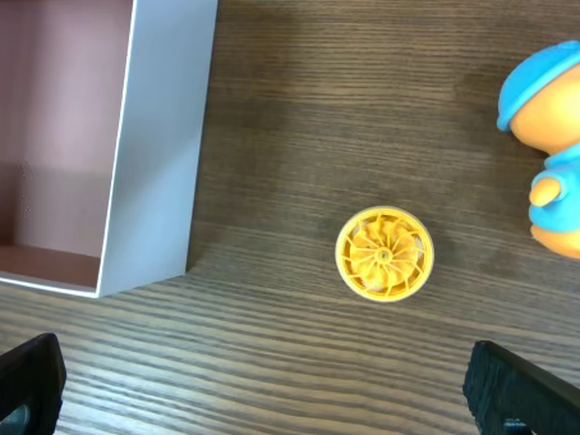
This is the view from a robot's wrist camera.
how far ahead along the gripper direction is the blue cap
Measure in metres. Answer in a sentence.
The approach depth from the fingertips to the blue cap is about 0.131 m.
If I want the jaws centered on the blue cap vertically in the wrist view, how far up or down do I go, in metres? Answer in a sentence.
Viewed through the wrist-mounted camera, the blue cap is displaced vertically from the gripper's boresight by 0.050 m up.
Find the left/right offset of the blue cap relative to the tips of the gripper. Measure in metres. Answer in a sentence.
The TCP must translate sideways to align with the blue cap, by 0.128 m to the right.
